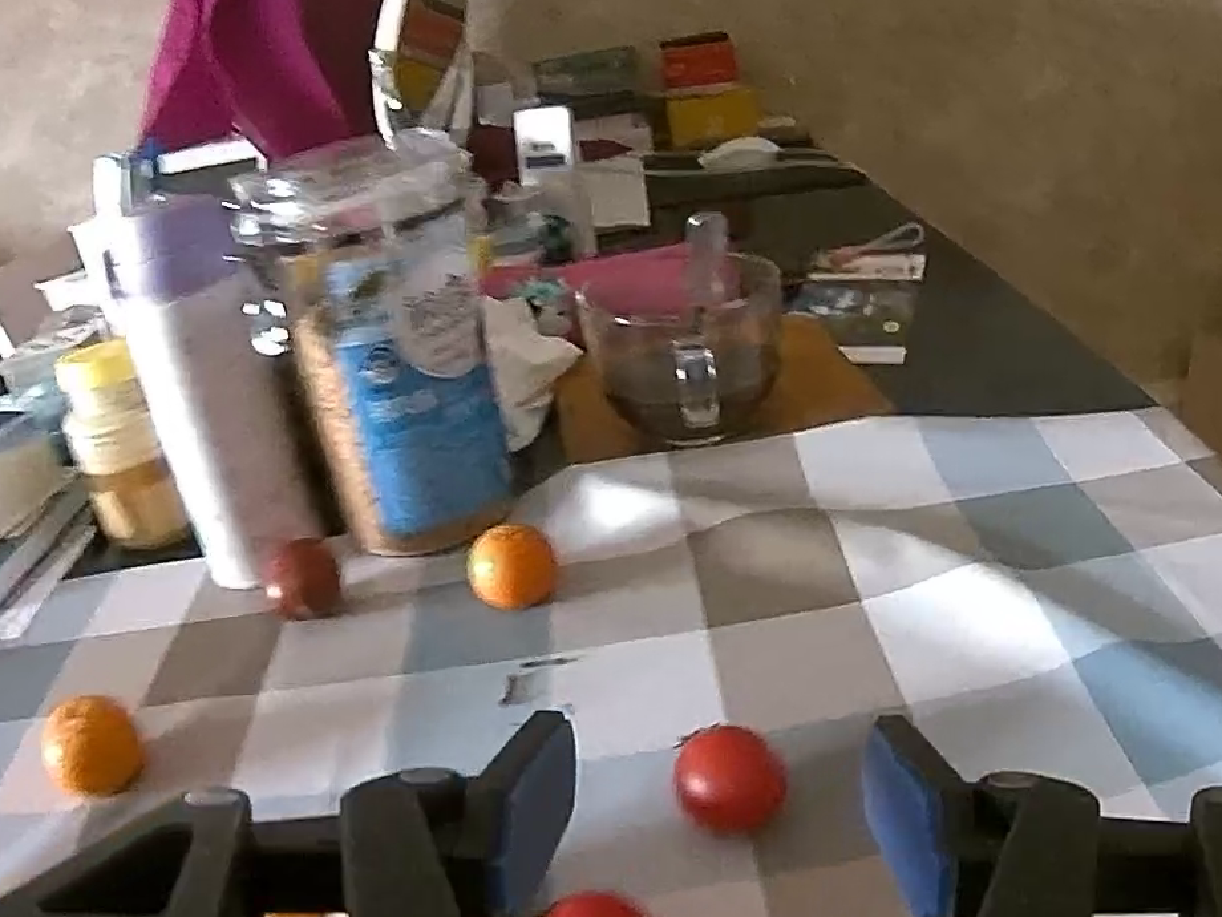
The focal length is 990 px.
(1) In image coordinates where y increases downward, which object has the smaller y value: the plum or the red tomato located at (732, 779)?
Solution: the plum
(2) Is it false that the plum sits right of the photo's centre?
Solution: yes
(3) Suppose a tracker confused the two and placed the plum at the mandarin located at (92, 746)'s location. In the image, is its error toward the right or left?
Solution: left
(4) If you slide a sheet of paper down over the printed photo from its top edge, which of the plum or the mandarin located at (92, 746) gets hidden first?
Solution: the plum
